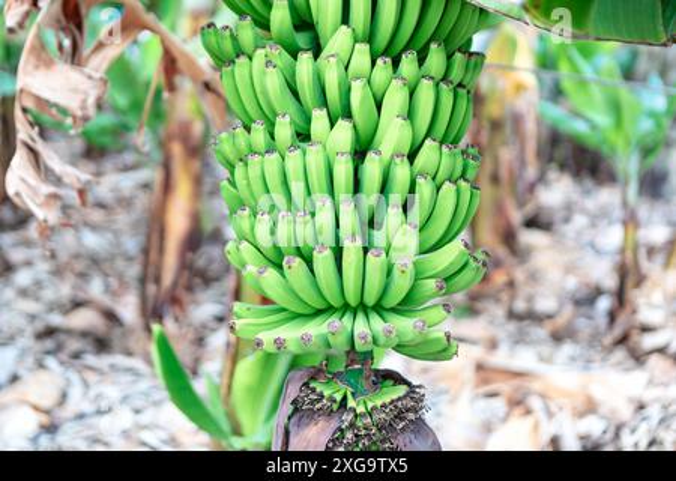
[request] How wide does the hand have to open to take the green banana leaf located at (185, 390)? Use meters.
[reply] 0.07
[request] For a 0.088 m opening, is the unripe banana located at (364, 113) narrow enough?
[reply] Yes.
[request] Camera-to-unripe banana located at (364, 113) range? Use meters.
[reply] 1.80
